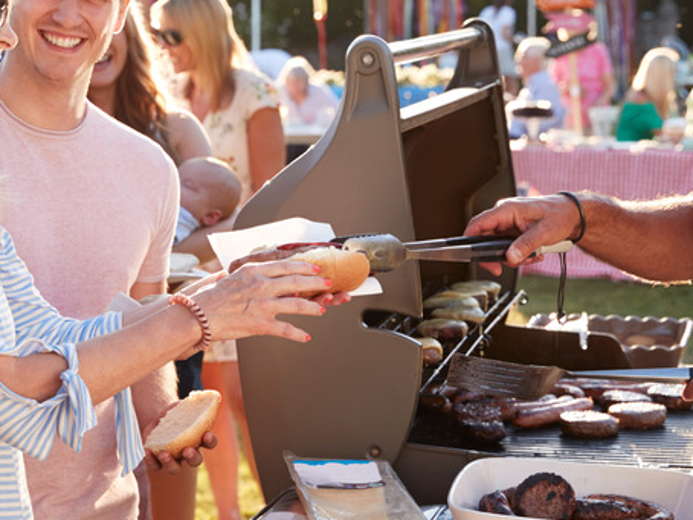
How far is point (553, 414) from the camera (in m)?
2.680
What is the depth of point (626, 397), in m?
2.863
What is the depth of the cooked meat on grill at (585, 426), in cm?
260.0
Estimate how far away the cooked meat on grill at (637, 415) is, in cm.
269.1
